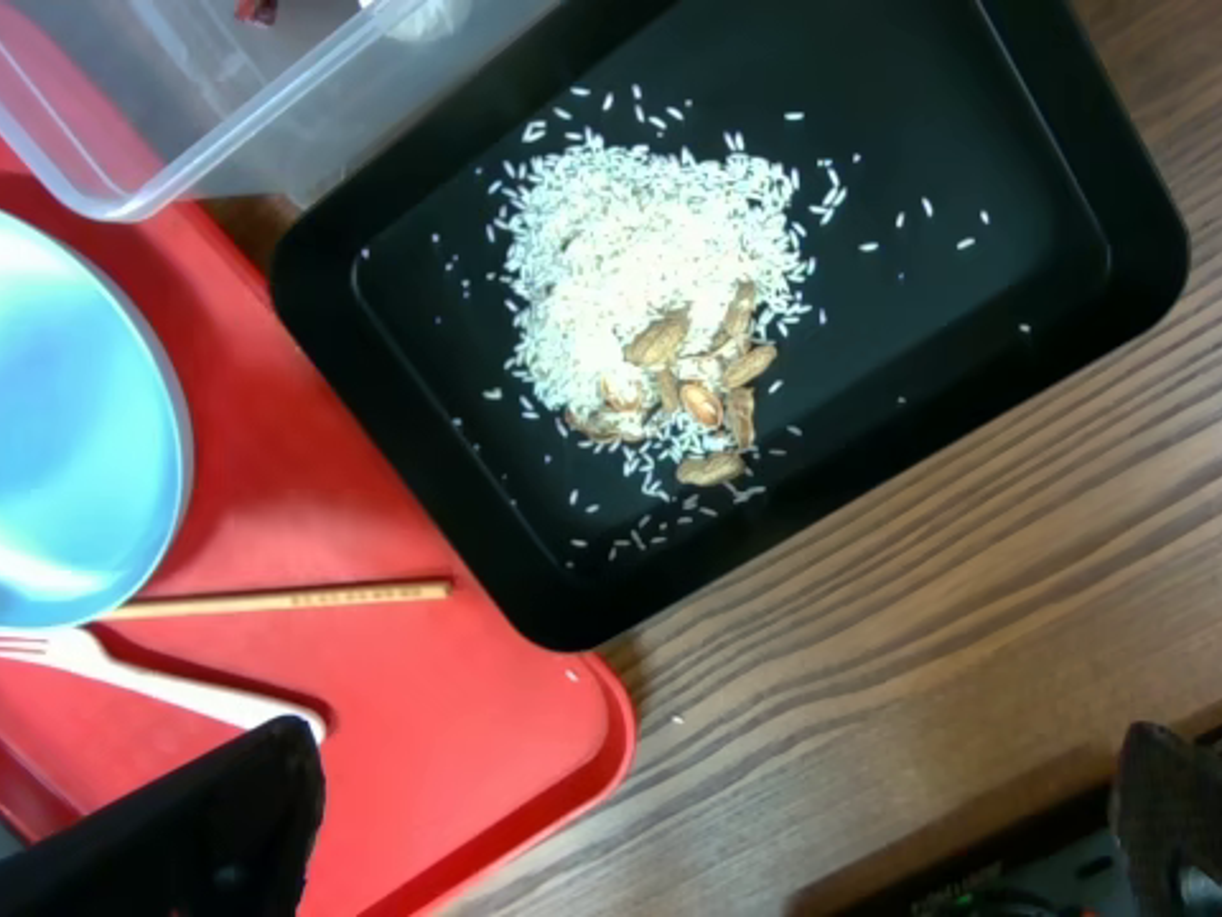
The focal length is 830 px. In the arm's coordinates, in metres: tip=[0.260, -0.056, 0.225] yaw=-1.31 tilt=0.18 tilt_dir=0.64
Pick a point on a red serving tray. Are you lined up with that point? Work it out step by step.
Red serving tray: pixel (477, 747)
Spot straight below the gripper: (758, 389)
Offset right in the picture ≈ -0.125 m
Offset up in the picture ≈ -0.171 m
Picture right, in the arm's axes = (cos(yaw), sin(yaw)) = (cos(-1.31), sin(-1.31)) = (0.258, -0.966)
Picture up, in the arm's axes = (-sin(yaw), cos(yaw)) = (0.966, 0.258)
Move = offset right · picture right + offset up · picture up = -0.125 · (0.258, -0.966) + (-0.171) · (0.966, 0.258) = (-0.197, 0.077) m
Target = tip + move = (0.260, -0.056) + (-0.197, 0.077) = (0.063, 0.021) m
Length of the move = √((-0.197)² + 0.077²) = 0.212 m
Lined up (within 0.02 m)? 0.212 ≥ 0.02, so no
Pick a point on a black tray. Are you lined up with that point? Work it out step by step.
Black tray: pixel (953, 92)
Spot straight below the gripper: (758, 389)
Offset right in the picture ≈ 0.066 m
Offset up in the picture ≈ 0.107 m
Picture right, in the arm's axes = (cos(yaw), sin(yaw)) = (cos(-1.31), sin(-1.31)) = (0.258, -0.966)
Picture up, in the arm's axes = (-sin(yaw), cos(yaw)) = (0.966, 0.258)
Move = offset right · picture right + offset up · picture up = 0.066 · (0.258, -0.966) + 0.107 · (0.966, 0.258) = (0.120, -0.036) m
Target = tip + move = (0.260, -0.056) + (0.120, -0.036) = (0.380, -0.092) m
Length of the move = √(0.120² + (-0.036)²) = 0.125 m
Lined up (within 0.02 m)? 0.125 ≥ 0.02, so no
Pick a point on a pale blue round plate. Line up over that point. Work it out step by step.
Pale blue round plate: pixel (47, 403)
Spot straight below the gripper: (758, 389)
Offset right in the picture ≈ -0.299 m
Offset up in the picture ≈ -0.012 m
Picture right, in the arm's axes = (cos(yaw), sin(yaw)) = (cos(-1.31), sin(-1.31)) = (0.258, -0.966)
Picture up, in the arm's axes = (-sin(yaw), cos(yaw)) = (0.966, 0.258)
Move = offset right · picture right + offset up · picture up = -0.299 · (0.258, -0.966) + (-0.012) · (0.966, 0.258) = (-0.089, 0.286) m
Target = tip + move = (0.260, -0.056) + (-0.089, 0.286) = (0.171, 0.230) m
Length of the move = √((-0.089)² + 0.286²) = 0.300 m
Lined up before the move (within 0.02 m)? 0.300 ≥ 0.02, so no
